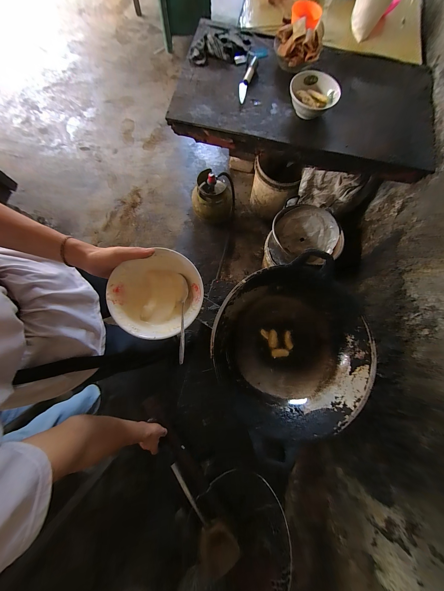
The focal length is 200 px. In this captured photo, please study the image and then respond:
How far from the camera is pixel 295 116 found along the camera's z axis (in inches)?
29.23

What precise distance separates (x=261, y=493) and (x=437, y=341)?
29.09 inches

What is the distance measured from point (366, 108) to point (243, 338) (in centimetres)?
100.0

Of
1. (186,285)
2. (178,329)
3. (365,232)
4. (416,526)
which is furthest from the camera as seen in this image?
(365,232)

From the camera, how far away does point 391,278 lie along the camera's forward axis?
779mm

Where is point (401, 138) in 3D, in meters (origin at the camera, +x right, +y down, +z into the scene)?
(0.671, -0.587, 0.751)

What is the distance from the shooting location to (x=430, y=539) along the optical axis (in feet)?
1.60

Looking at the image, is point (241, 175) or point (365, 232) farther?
point (241, 175)

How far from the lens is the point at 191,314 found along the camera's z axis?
352 millimetres

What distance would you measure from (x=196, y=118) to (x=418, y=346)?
105.6 cm

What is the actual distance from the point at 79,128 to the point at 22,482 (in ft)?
8.37

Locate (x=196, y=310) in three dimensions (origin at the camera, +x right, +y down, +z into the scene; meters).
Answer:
(-0.045, 0.027, 0.353)

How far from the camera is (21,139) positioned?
1824 mm

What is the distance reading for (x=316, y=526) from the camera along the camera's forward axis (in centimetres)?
102.4

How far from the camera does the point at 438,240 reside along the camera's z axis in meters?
0.64

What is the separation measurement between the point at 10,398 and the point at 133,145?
2.05 meters

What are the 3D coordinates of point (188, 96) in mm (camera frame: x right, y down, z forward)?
(-125, -741, 746)

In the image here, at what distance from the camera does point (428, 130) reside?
784 mm

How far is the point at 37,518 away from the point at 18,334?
22.4cm

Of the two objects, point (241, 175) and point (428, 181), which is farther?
point (241, 175)

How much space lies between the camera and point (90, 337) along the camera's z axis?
0.47 metres

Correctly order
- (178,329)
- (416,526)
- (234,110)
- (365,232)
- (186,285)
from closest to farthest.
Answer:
1. (178,329)
2. (186,285)
3. (416,526)
4. (234,110)
5. (365,232)

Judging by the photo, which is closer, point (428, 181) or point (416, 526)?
point (416, 526)
